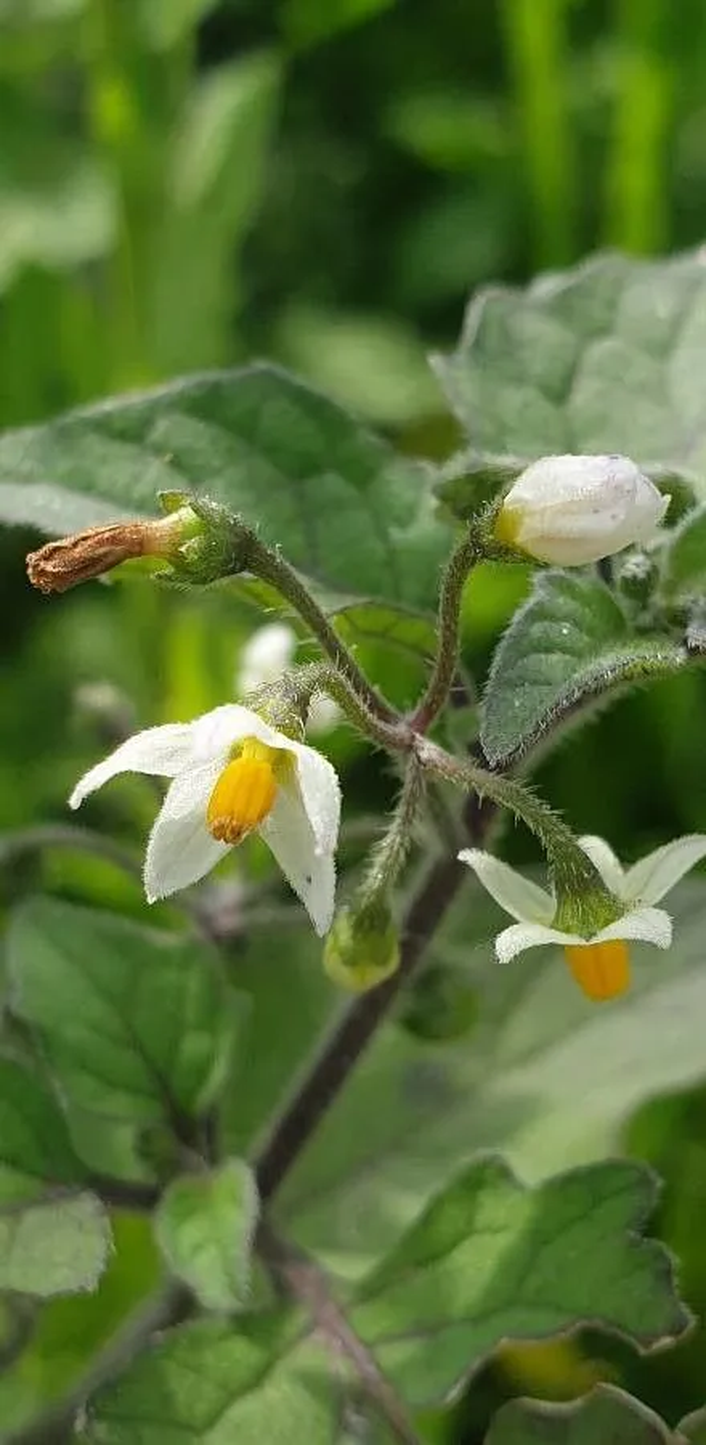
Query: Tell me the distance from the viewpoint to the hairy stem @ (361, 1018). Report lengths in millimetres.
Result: 114
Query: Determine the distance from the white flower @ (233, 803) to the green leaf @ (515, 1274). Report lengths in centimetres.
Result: 3
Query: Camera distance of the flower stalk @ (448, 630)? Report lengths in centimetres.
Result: 10
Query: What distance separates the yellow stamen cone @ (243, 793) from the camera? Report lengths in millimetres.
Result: 95
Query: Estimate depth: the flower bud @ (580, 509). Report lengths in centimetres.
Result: 10
